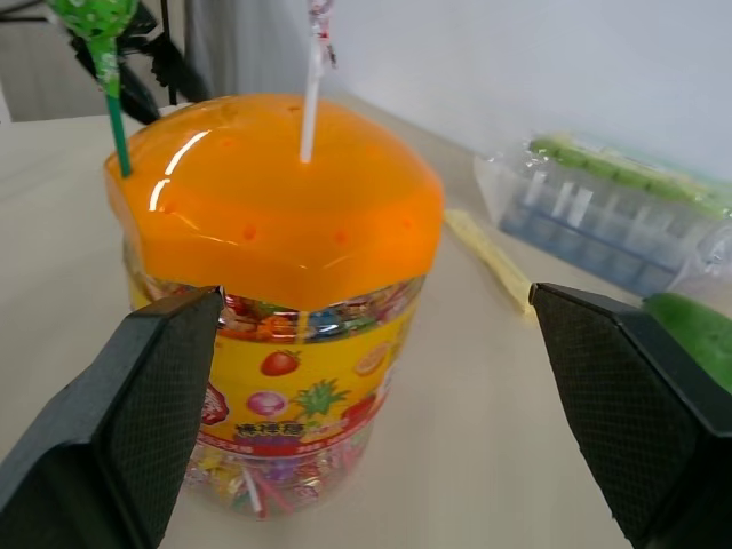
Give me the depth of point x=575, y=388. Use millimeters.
approx. 84 mm

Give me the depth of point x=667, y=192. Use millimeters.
approx. 514 mm

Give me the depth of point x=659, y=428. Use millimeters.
approx. 62 mm

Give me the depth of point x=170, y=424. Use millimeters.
approx. 72 mm

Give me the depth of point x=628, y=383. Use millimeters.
approx. 68 mm

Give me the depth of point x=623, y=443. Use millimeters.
approx. 69 mm

